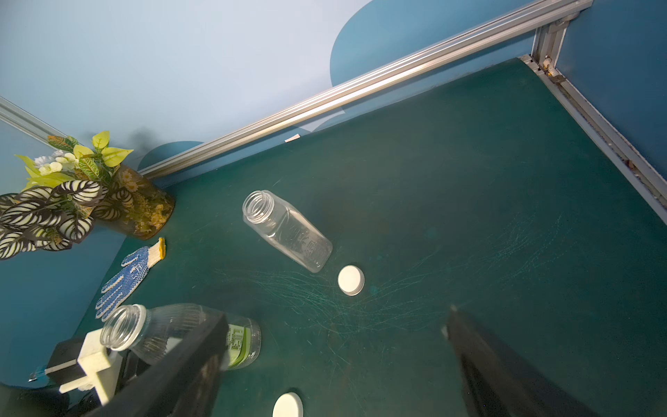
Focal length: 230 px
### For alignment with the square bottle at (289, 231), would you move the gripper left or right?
I'm going with left.

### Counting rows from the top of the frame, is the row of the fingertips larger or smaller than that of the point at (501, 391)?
The row number is smaller for the fingertips.

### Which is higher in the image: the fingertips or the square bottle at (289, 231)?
The square bottle at (289, 231) is higher in the image.

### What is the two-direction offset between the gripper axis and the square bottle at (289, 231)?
You'd move 2.7in left and 3.7in down.

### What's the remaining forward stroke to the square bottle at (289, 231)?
Roughly 7.9in ahead of the tips.

